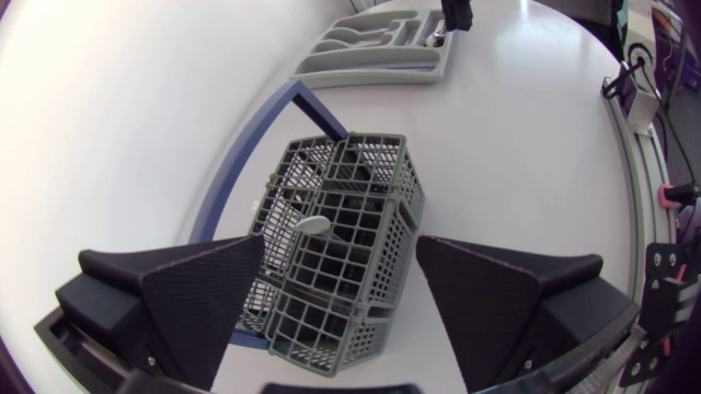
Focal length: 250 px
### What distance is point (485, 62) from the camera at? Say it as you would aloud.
Fifteen inches.

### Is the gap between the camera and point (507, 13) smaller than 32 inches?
Yes.

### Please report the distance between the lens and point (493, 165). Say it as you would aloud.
Eleven inches.

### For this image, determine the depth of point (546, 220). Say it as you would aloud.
Eight inches.

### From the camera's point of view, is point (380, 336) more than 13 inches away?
No.

